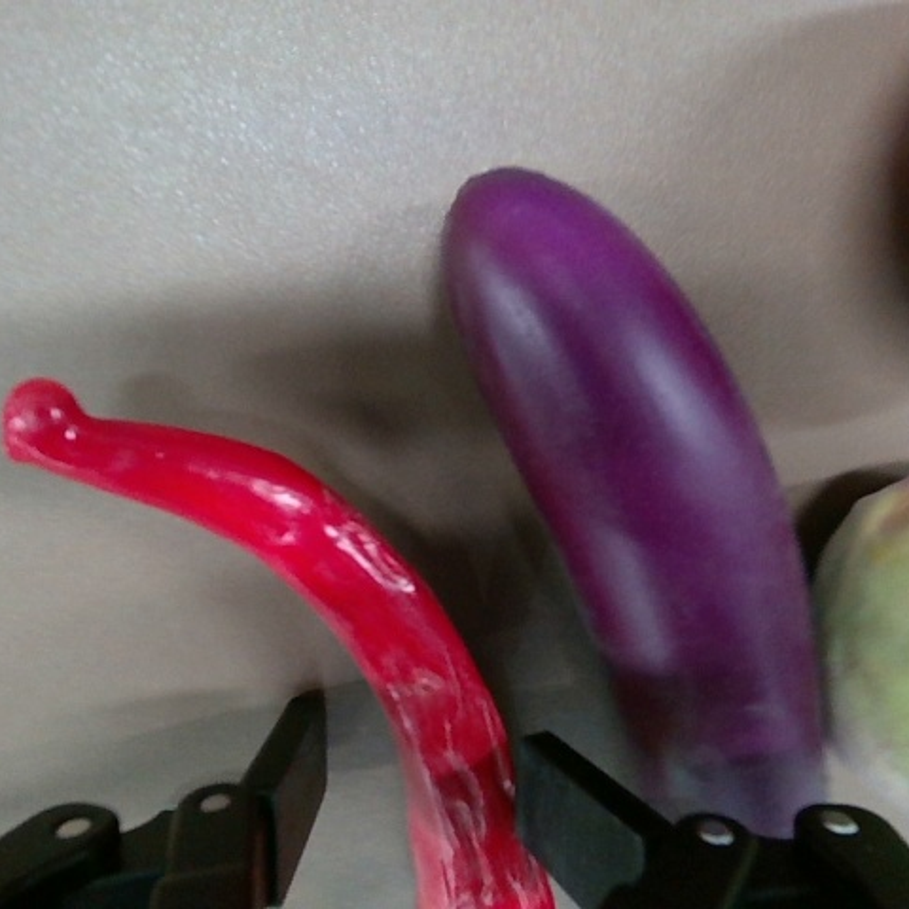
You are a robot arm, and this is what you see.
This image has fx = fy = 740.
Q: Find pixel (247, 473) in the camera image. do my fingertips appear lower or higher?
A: lower
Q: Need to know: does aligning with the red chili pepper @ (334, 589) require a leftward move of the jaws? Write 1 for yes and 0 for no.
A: 1
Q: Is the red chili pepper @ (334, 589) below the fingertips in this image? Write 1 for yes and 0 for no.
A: 0
